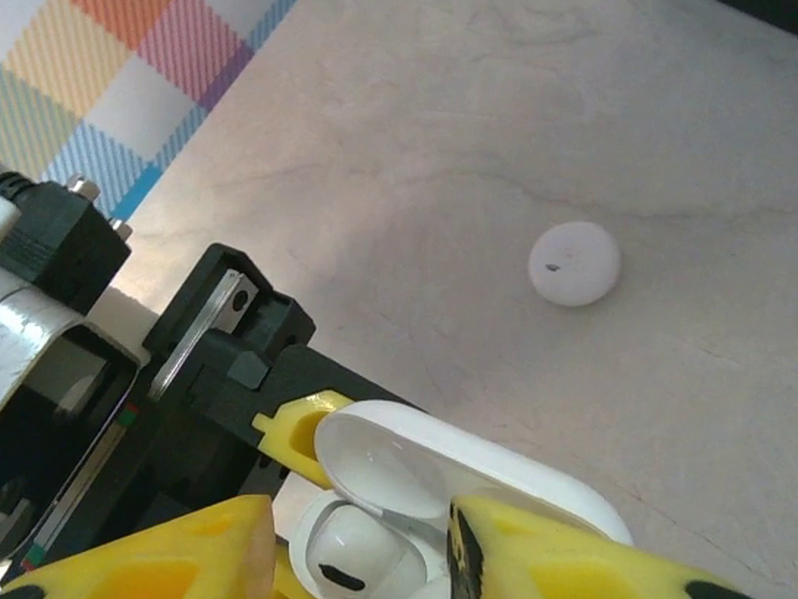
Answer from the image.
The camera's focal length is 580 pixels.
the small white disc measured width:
5 cm
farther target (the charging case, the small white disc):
the small white disc
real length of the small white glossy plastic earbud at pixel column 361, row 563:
2 cm
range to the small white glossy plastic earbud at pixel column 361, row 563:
10 cm
